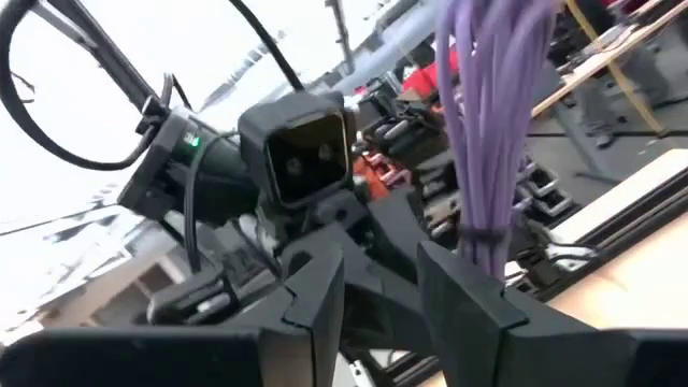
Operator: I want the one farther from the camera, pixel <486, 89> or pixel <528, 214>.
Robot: I'd go with pixel <528, 214>.
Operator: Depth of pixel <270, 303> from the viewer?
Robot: Estimated at 6.5cm.
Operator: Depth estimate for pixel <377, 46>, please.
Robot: Depth: 397.9cm.
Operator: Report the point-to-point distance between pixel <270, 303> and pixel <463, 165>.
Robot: It comes to 6.3cm.
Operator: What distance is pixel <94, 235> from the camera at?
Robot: Roughly 398.6cm from the viewpoint.
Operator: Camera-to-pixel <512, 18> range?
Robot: Depth: 8.4cm.
